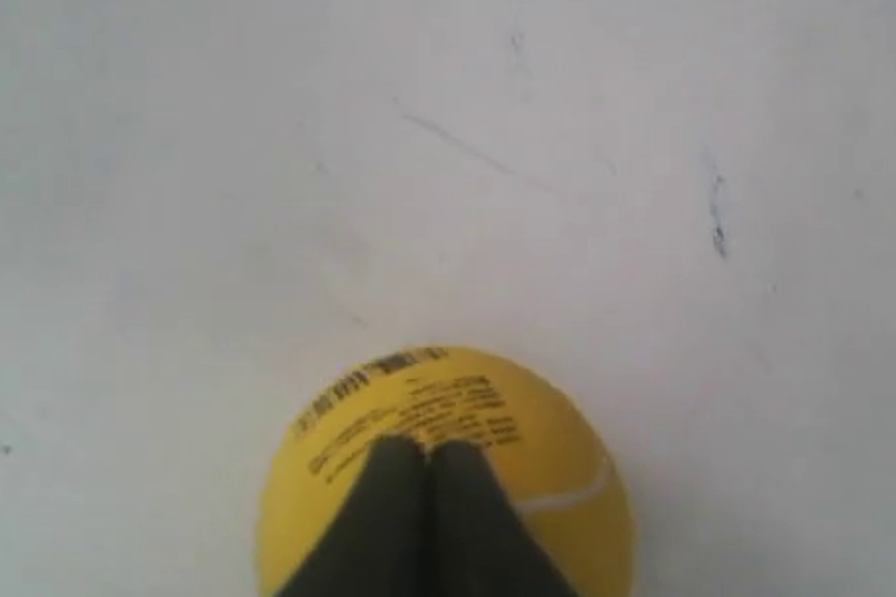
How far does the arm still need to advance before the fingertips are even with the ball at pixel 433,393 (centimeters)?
1.8 cm
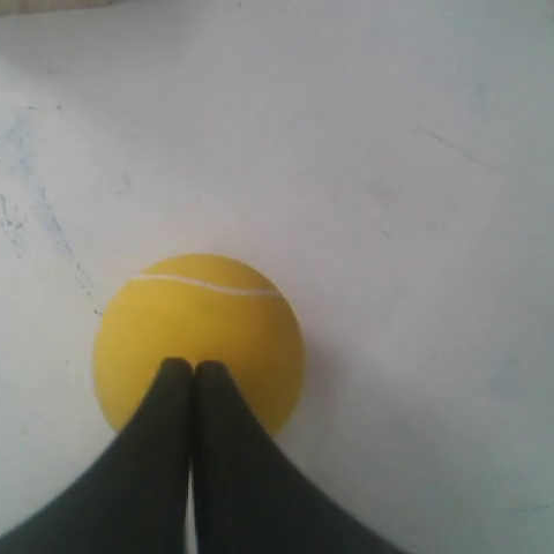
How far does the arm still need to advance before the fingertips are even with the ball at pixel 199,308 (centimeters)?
2.0 cm
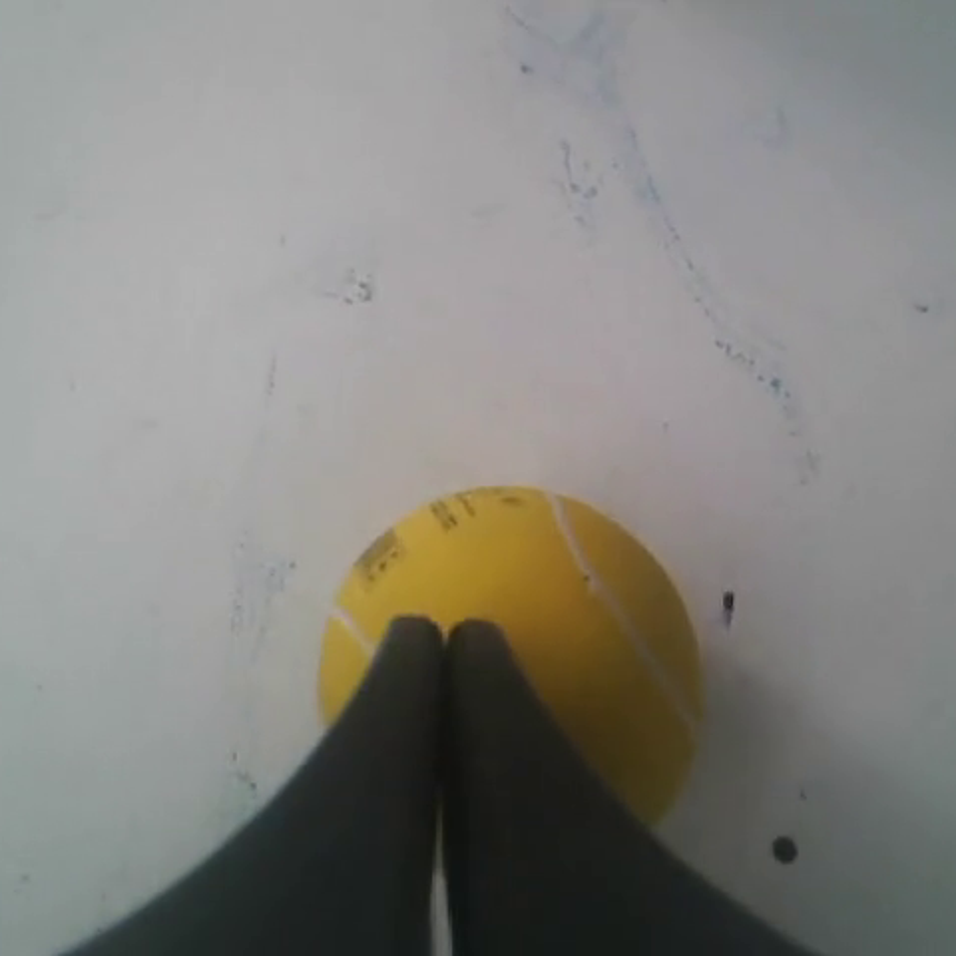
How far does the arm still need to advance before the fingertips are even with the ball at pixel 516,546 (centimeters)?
1.9 cm
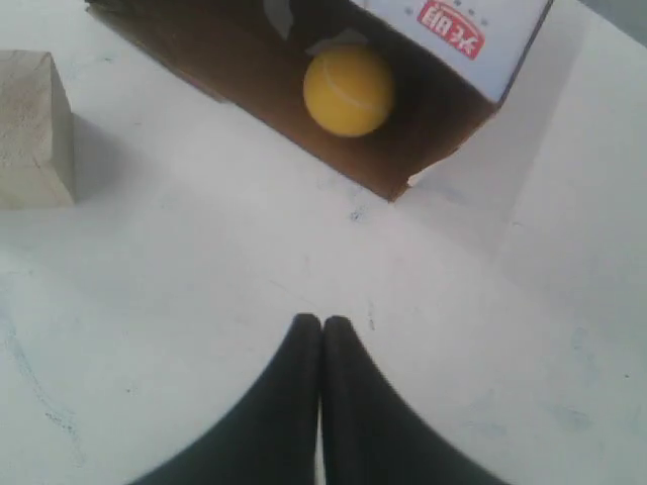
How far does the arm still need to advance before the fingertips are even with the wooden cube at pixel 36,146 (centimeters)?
12.2 cm
